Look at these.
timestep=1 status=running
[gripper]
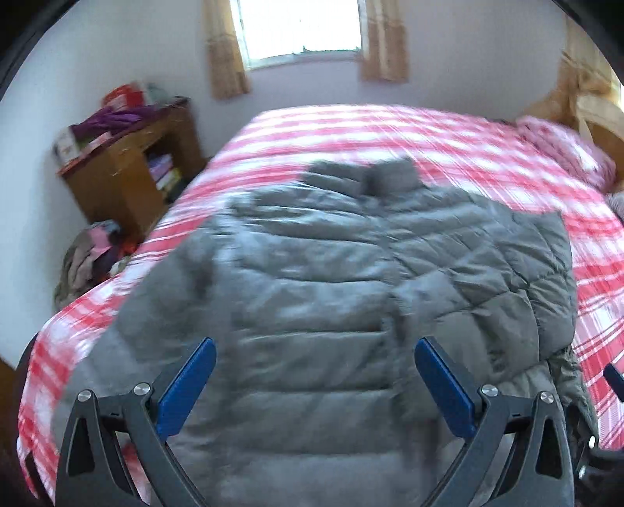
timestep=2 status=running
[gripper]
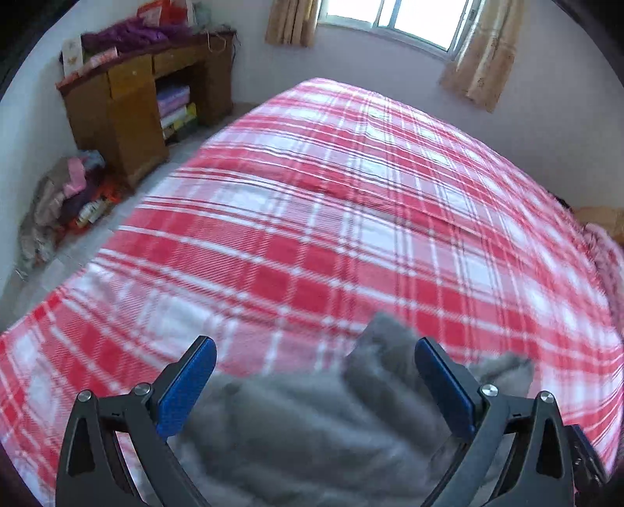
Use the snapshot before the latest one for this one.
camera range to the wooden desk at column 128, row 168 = 103.4 cm.
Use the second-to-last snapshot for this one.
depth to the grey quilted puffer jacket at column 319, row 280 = 26.4 cm.
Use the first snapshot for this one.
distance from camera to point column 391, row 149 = 54.6 cm.
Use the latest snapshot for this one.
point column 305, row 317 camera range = 20.6 cm.
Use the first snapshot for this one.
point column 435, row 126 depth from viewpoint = 74.1 cm.
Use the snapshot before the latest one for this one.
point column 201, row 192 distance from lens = 48.7 cm.
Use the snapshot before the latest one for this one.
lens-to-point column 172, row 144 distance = 152.4 cm.
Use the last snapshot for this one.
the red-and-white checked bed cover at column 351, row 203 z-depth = 30.4 cm.
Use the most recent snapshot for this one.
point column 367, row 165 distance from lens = 37.2 cm.
